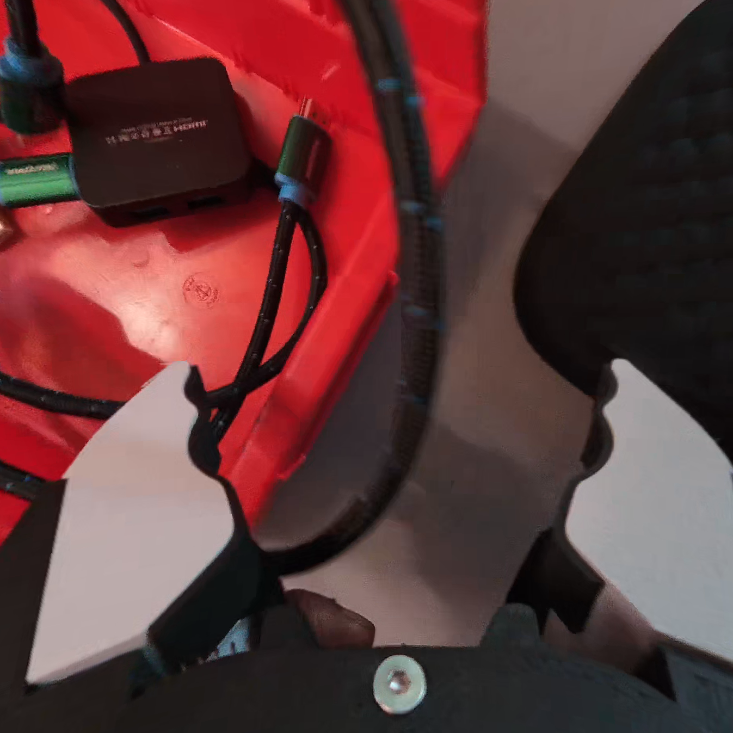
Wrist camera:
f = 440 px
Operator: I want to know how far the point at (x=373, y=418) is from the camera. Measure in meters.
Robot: approx. 0.195 metres
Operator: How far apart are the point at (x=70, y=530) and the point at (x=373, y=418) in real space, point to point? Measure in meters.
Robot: approx. 0.130 metres
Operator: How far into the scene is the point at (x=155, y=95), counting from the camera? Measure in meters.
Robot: approx. 0.176 metres
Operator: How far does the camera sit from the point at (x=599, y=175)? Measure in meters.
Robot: approx. 0.169 metres
